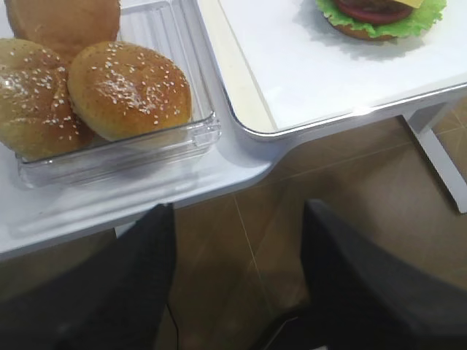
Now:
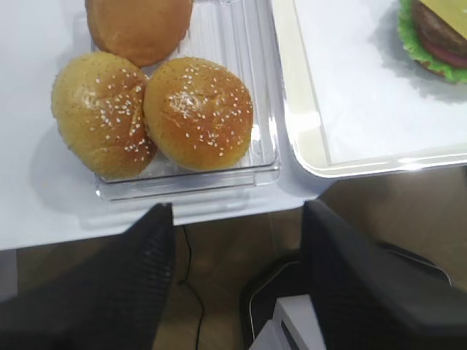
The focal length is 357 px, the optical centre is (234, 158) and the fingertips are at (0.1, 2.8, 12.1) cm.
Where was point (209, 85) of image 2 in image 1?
[136, 58]
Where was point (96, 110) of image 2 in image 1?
[10, 79]
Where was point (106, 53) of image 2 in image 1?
[27, 40]
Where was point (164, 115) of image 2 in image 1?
[88, 85]
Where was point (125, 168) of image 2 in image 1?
[50, 147]
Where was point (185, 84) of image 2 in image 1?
[109, 56]
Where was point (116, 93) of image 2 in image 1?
[34, 67]
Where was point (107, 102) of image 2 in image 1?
[22, 72]
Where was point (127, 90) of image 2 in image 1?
[47, 68]
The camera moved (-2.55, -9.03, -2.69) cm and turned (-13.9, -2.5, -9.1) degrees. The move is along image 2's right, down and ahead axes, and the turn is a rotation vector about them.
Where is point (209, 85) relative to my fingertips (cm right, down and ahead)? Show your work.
Same point in image 1: (136, 58)
Lens distortion: small
Corrected for the turn = (136, 58) rotated by (13.9, 2.5, 9.1) degrees = (169, -58)
Disparity in y = -58 - 85 = -143 px
Pixels from centre = -58 - 158 = -216 px
Depth = (focal length * move down - pixels from centre * move ahead) / disparity = (357 * (-9.03) - (-216) * (-2.69)) / (-143) = (-3223.71 - 581.04) / (-143) = -3804.75 / (-143) = 26.6 cm
Right of the camera = (x - centre x) * depth / focal length = (209 - 234) * 26.6 / 357 = -1.9 cm
Down from the camera = (y - centre y) * depth / focal length = (85 - 158) * 26.6 / 357 = -5.4 cm
From the fingertips = (right, down, depth) - fingertips = (-1.9, -5.4, 26.6) - (0.1, 2.8, 12.1) = (-2.0, -8.2, 14.5) cm
Between the fingers? no
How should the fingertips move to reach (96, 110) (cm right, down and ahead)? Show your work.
Same point in image 1: (10, 79)
Lens distortion: small
Corrected for the turn = (10, 79) rotated by (13.9, 2.5, 9.1) degrees = (33, -53)
Disparity in y = -53 - 110 = -163 px
Pixels from centre = -53 - 158 = -211 px
Depth = (focal length * move down - pixels from centre * move ahead) / disparity = (357 * (-9.03) - (-211) * (-2.69)) / (-163) = (-3223.71 - 567.59) / (-163) = -3791.3 / (-163) = 23.3 cm
Right of the camera = (x - centre x) * depth / focal length = (96 - 234) * 23.3 / 357 = -9.0 cm
Down from the camera = (y - centre y) * depth / focal length = (110 - 158) * 23.3 / 357 = -3.1 cm
From the fingertips = (right, down, depth) - fingertips = (-9.0, -3.1, 23.3) - (0.1, 2.8, 12.1) = (-9.1, -5.9, 11.2) cm
Between the fingers? no
